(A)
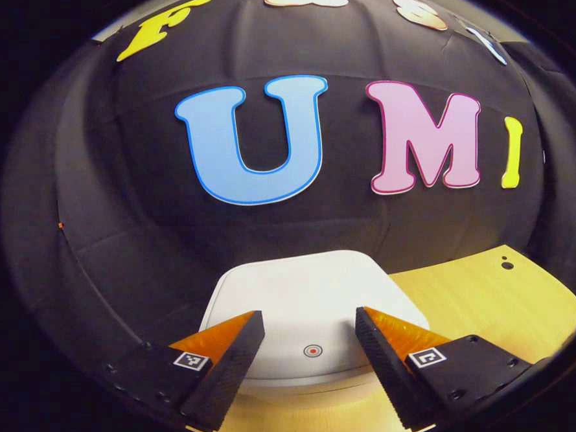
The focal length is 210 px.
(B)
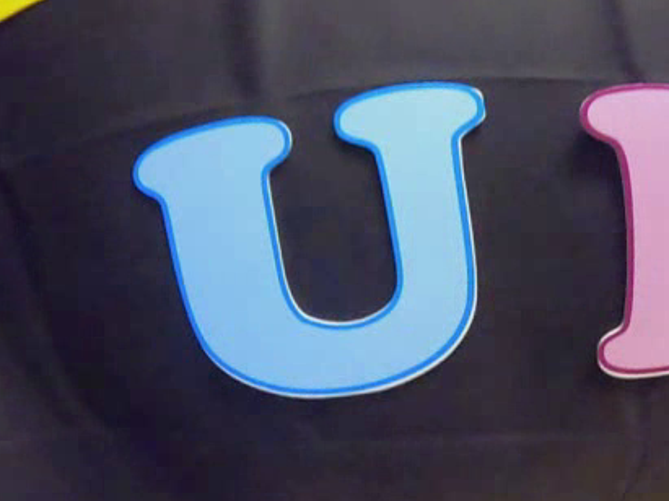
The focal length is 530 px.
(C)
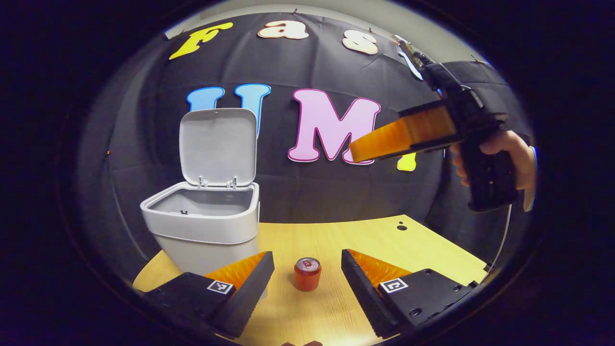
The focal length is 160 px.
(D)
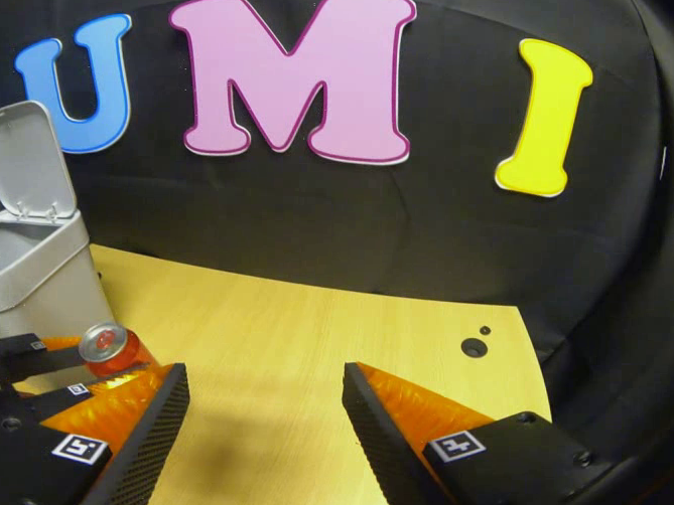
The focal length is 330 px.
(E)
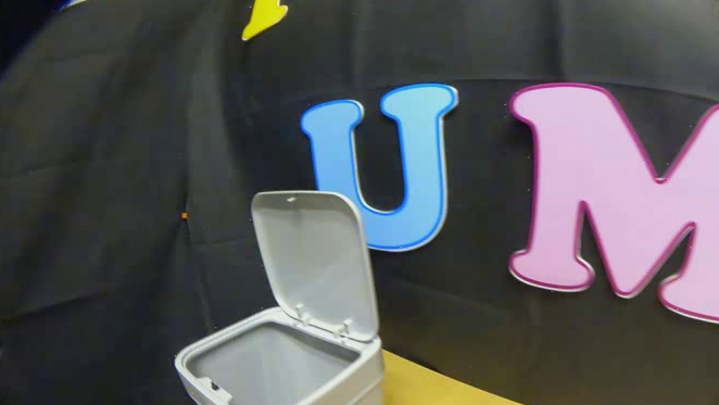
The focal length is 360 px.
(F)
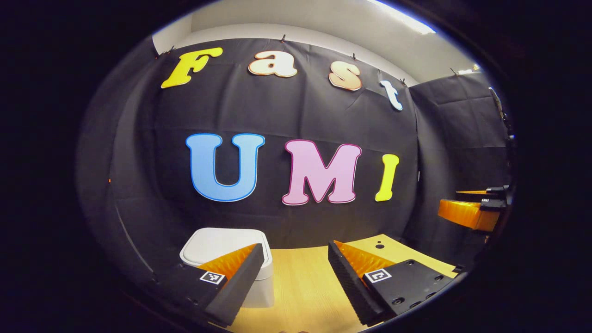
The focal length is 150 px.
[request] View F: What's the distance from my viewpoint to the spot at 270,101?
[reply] Approximately 22.8 in
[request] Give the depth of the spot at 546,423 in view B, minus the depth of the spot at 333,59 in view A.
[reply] 5.0 in
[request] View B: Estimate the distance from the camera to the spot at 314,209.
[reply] Approximately 18.8 in
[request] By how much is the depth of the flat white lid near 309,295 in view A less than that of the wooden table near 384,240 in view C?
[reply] 13.0 in
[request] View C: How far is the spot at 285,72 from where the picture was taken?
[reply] Approximately 17.7 in
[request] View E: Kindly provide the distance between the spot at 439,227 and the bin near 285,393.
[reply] Approximately 15.7 in
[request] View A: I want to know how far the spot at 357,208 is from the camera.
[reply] Approximately 19.1 in
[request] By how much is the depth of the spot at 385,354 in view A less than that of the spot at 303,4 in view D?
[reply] 9.1 in
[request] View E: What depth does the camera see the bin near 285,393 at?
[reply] Approximately 18.9 in
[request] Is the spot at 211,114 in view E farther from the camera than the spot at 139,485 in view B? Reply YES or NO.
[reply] YES
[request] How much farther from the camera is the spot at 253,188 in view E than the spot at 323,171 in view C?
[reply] 11.4 in
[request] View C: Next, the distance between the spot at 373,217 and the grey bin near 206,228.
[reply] Approximately 29.9 in
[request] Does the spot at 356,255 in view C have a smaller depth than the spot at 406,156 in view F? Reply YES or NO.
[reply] YES
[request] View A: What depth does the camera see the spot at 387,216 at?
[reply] Approximately 19.4 in
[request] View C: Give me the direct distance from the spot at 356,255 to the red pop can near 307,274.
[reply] Approximately 8.6 in
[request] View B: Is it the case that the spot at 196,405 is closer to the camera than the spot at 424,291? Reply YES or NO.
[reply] NO
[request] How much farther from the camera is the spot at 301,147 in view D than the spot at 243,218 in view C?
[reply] 11.0 in
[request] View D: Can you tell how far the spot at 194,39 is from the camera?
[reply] Approximately 13.3 in
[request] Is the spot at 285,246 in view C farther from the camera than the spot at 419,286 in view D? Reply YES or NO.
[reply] NO
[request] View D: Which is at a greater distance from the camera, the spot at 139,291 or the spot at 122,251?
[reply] The spot at 122,251
